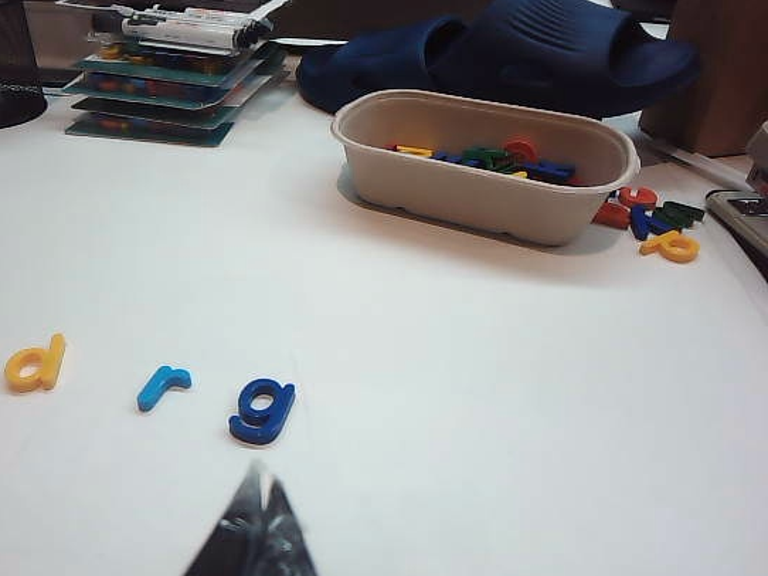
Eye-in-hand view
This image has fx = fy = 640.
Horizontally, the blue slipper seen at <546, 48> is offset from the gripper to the right.
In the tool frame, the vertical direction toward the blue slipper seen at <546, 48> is down.
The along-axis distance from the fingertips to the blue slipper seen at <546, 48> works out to 40.6cm.
